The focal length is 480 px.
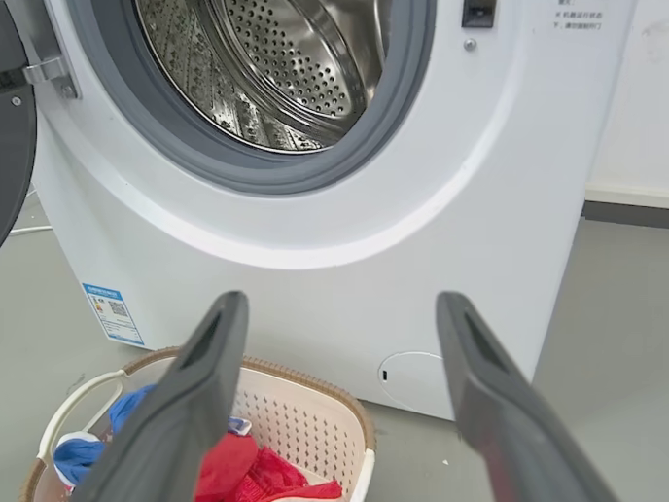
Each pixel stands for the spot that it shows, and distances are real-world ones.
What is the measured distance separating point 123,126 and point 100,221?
13.4cm

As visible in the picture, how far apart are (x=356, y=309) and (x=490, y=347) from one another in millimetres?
447

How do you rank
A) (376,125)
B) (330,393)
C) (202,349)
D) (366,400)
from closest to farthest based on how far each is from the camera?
(202,349) < (376,125) < (330,393) < (366,400)

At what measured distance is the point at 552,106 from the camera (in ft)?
1.161

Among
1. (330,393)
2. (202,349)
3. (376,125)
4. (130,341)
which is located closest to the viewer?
(202,349)

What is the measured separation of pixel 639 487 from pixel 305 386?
1.340 feet

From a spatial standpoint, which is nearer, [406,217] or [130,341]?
[406,217]

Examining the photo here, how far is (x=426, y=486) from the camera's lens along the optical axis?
56.0 centimetres

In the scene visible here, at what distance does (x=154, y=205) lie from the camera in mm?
566

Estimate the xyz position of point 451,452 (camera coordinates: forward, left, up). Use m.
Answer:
(0.593, -0.146, -0.254)

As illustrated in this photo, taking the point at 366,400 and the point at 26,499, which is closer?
the point at 26,499

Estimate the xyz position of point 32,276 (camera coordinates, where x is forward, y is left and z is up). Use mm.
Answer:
(981, 624, -52)

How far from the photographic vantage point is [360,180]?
46.5 cm

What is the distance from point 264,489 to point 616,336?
57.5 centimetres

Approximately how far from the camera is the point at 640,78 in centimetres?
84.7

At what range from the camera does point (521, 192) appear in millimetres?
397

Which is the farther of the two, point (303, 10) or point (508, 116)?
point (303, 10)

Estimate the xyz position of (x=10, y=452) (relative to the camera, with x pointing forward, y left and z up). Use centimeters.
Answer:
(63.2, 44.4, -27.5)

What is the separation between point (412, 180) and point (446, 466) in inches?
14.26

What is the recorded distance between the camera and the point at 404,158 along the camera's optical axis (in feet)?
1.433

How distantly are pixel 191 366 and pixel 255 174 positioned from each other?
430mm

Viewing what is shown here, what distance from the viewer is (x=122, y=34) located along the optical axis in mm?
499

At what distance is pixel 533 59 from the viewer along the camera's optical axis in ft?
1.119
